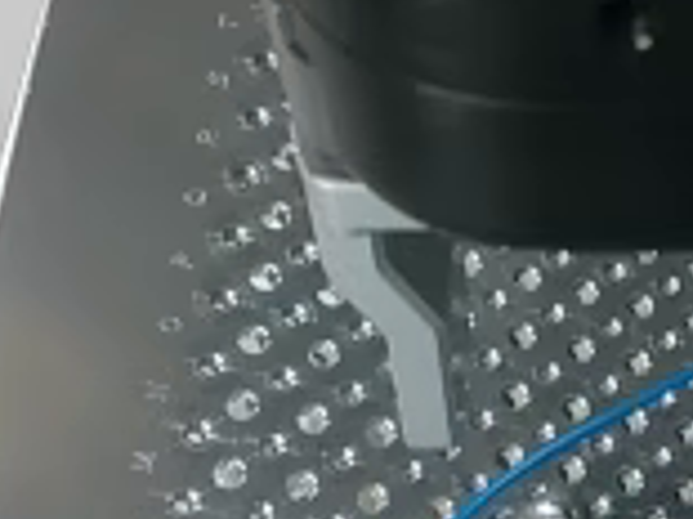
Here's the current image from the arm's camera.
The surface at (x=435, y=458) appears at a camera distance of 398 mm.
The surface at (x=435, y=458) and the surface at (x=628, y=261) sit about 99 mm from each other.
The distance between the lens and the surface at (x=203, y=118) is 422 mm.
The surface at (x=578, y=373) is at a depth of 421 mm.
